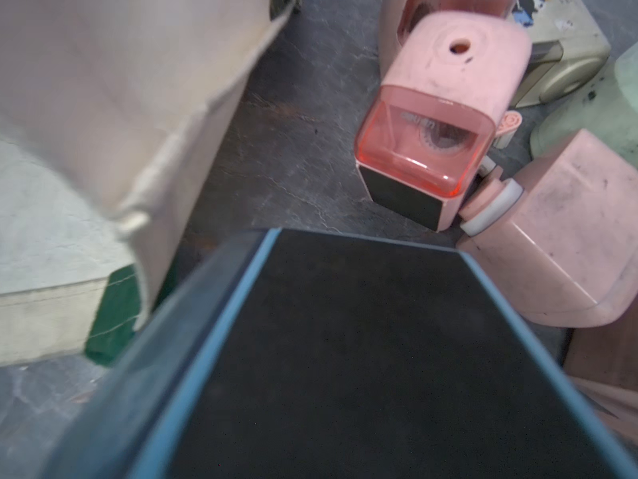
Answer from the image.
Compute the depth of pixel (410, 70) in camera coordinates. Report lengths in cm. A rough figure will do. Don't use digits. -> eleven centimetres
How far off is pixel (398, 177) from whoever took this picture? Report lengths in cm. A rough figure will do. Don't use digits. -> twelve centimetres
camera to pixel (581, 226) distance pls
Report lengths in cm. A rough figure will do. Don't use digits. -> eleven centimetres
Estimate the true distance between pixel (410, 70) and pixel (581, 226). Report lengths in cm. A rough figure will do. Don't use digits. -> ten centimetres
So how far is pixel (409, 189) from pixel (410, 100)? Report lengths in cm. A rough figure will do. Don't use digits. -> four centimetres
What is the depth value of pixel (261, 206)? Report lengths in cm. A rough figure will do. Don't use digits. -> seventeen centimetres
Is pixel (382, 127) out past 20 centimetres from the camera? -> no
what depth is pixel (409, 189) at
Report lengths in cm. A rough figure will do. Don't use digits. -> thirteen centimetres
